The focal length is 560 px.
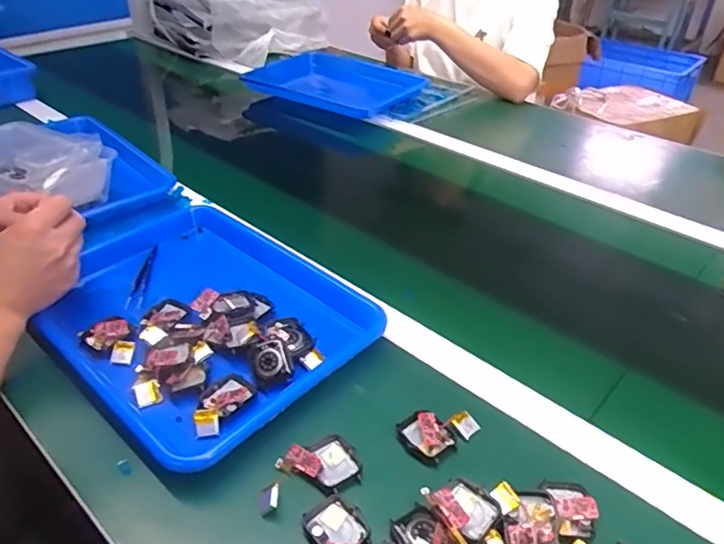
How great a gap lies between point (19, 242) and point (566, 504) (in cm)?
49.8

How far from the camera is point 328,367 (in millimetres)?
504

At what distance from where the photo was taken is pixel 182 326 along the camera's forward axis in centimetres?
54.9

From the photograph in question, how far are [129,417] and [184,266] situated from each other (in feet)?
0.781

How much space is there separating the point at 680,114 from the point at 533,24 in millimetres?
1366

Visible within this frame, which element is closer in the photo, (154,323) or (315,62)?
(154,323)

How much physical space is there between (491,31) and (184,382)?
3.376 feet

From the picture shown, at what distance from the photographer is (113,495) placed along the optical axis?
430mm

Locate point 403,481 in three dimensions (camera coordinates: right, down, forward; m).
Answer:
(0.033, 0.164, 0.439)

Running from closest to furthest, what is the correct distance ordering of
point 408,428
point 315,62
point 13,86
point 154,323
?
point 408,428
point 154,323
point 13,86
point 315,62

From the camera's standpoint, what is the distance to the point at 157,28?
1390mm

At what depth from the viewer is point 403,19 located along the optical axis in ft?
3.652

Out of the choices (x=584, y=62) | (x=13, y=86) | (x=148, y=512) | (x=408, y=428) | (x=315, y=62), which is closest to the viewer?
(x=148, y=512)

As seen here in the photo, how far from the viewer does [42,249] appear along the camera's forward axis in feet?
1.653

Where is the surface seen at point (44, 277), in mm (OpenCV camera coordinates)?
(-288, 5, 511)

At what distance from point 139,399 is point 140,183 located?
0.449 metres

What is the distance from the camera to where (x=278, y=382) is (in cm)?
50.1

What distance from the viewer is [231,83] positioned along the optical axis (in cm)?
138.6

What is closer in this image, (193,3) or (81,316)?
(81,316)

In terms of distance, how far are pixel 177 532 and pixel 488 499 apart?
22.8 centimetres

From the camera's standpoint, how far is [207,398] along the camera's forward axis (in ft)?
1.605

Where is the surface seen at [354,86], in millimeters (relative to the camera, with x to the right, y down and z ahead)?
(-18, -428, 1301)

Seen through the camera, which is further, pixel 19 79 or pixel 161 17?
pixel 161 17
